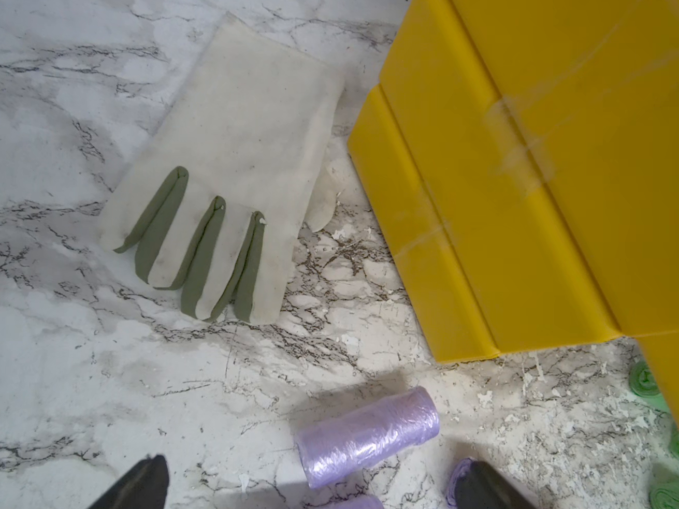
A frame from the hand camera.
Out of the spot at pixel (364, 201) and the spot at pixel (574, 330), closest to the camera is the spot at pixel (574, 330).
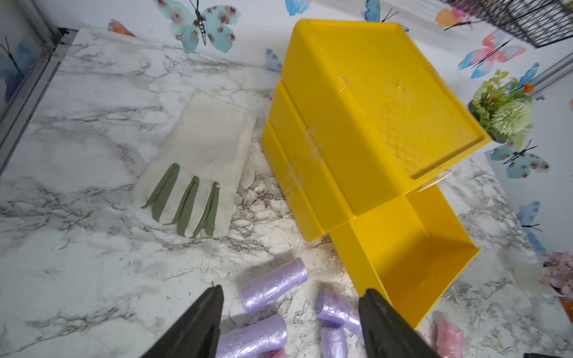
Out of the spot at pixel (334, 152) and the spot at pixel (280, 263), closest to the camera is the spot at pixel (334, 152).
